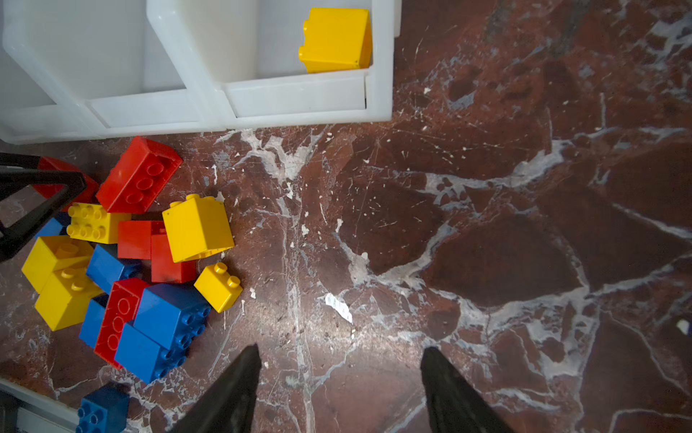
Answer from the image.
Input: Name the object, the blue brick at (109,269) or the small yellow brick at (220,287), that is closer to the gripper's fingertips.
Output: The small yellow brick.
Input: What displacement of the blue brick at (109,269), in camera-frame left/right, up/down and forward/back, would make it coincide with the yellow lego at (195,220)?
Output: 104 millimeters right; 43 millimeters up; 42 millimeters back.
